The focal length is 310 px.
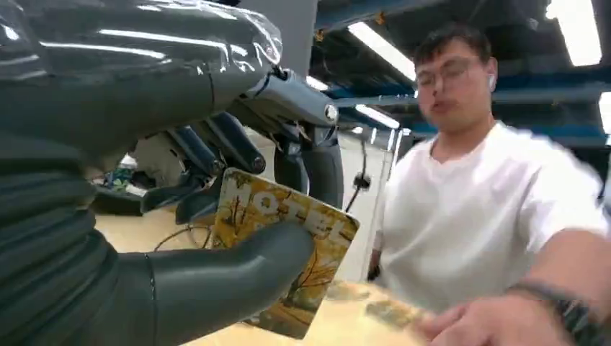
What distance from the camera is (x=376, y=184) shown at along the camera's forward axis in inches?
23.09

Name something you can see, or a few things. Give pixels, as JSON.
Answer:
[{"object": "word HOTEL", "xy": [291, 210]}]

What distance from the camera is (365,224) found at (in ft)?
1.923

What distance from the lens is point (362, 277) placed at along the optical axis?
0.589 metres
